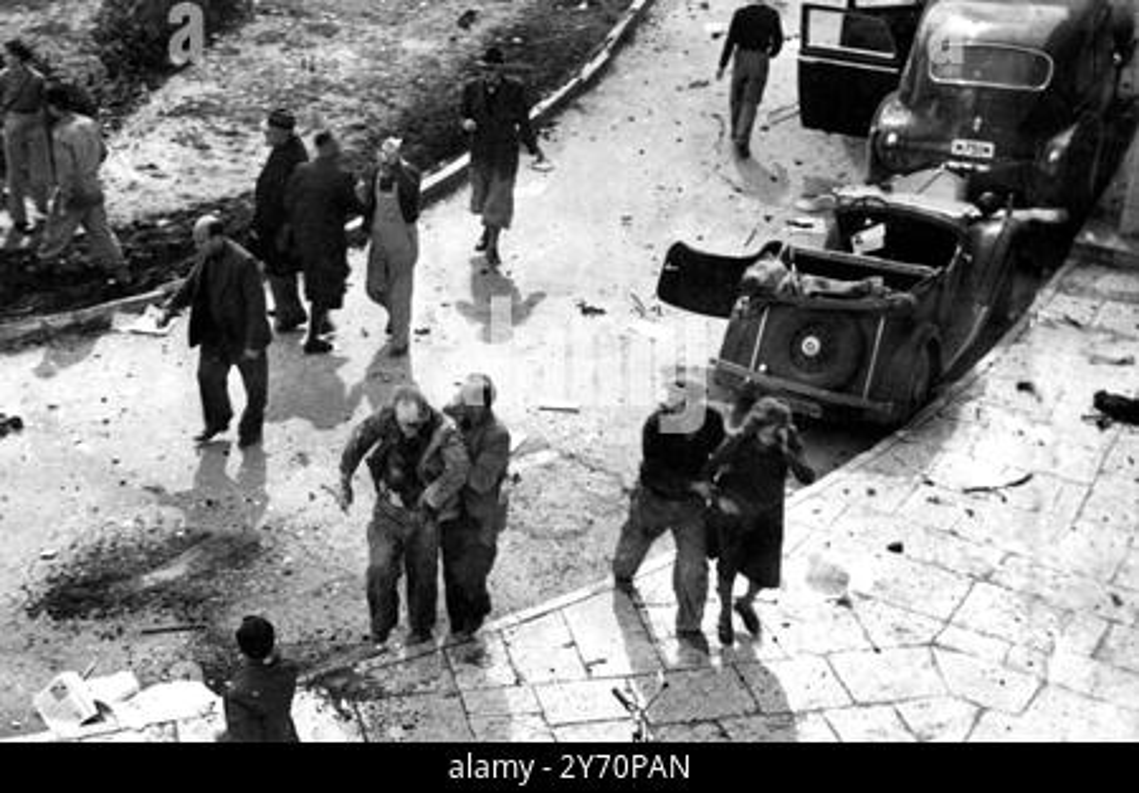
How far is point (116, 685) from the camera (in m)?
8.250
